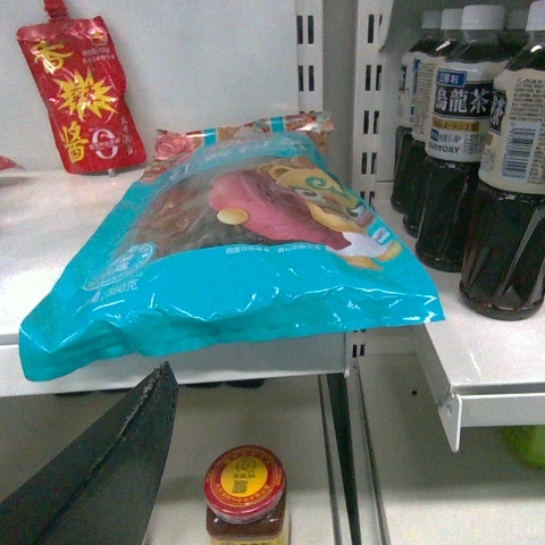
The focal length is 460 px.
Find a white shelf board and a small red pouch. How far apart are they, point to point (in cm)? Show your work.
White shelf board: at (475, 494), depth ~ 50.8 cm
Small red pouch: at (72, 57), depth ~ 47.3 cm
Difference across the image ~ 64.0 cm
Depth difference = 50.8 - 47.3 = 3.5 cm
Total distance = sqrt(difference across the image**2 + depth difference**2) = sqrt(64.0**2 + 3.5**2) = 64.1 cm
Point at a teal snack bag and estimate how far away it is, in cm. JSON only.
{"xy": [237, 244], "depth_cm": 25.4}
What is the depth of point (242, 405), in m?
0.64
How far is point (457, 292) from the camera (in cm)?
38.1
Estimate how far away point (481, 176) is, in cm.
31.9
